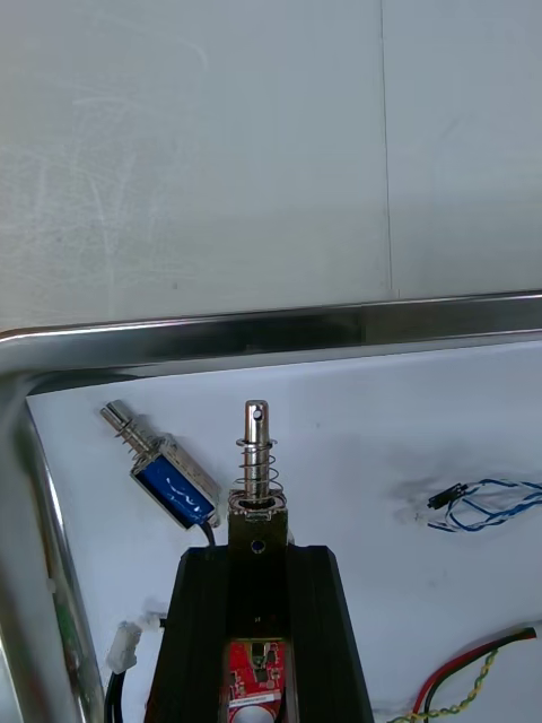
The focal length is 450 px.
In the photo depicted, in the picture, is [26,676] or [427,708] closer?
[26,676]

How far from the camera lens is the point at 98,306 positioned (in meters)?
0.15

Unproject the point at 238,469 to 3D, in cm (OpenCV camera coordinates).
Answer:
(-0.8, 4.4, 16.5)

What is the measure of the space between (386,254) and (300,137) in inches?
1.87

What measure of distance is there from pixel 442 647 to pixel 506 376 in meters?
0.12

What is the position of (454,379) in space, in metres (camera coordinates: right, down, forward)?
(0.070, 0.010, 0.159)

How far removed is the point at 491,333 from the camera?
12.6 centimetres

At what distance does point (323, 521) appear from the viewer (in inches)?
6.73

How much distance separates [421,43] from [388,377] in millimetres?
107

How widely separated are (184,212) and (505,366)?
124 millimetres

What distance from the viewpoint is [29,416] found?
0.15 meters

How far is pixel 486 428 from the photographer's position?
16.4 centimetres

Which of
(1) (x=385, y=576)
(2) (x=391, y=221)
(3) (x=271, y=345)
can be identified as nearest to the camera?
(3) (x=271, y=345)

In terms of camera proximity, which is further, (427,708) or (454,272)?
(427,708)

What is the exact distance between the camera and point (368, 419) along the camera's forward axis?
16.2 centimetres

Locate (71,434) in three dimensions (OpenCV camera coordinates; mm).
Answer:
(-68, 30, 160)

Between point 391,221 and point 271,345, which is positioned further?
point 391,221

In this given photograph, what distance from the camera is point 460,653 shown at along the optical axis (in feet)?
0.61

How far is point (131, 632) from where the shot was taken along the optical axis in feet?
0.59

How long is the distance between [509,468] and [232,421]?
0.352 feet

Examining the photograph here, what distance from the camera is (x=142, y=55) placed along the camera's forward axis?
5.32 inches

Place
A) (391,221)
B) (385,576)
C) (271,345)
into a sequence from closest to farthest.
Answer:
1. (271,345)
2. (391,221)
3. (385,576)

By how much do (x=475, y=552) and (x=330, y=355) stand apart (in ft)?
0.34
